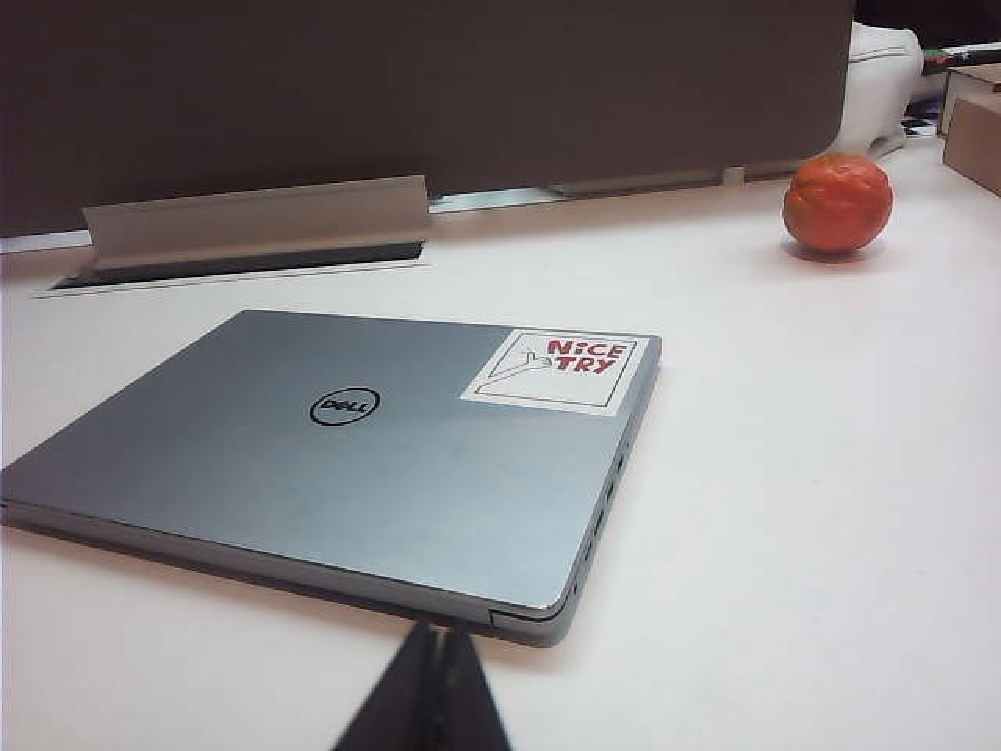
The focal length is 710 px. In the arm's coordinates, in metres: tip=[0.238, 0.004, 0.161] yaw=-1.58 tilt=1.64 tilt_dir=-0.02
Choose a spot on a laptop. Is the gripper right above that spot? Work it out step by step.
Laptop: pixel (409, 468)
Going straight down, the gripper lands: below the image
Offset right in the image: about -0.056 m
Offset up in the image: about 0.220 m
Image right, in the arm's axes = (cos(yaw), sin(yaw)) = (cos(-1.58), sin(-1.58)) = (-0.009, -1.000)
Image up, in the arm's axes = (-sin(yaw), cos(yaw)) = (1.000, -0.009)
Move = offset right * image right + offset up * image up = -0.056 * (-0.009, -1.000) + 0.220 * (1.000, -0.009) = (0.221, 0.054) m
New position = tip + move = (0.238, 0.004) + (0.221, 0.054) = (0.459, 0.058) m
Distance to move = sqrt(0.221^2 + 0.054^2) = 0.228 m
Lined up (within 0.02 m)? 0.228 >= 0.02, so no
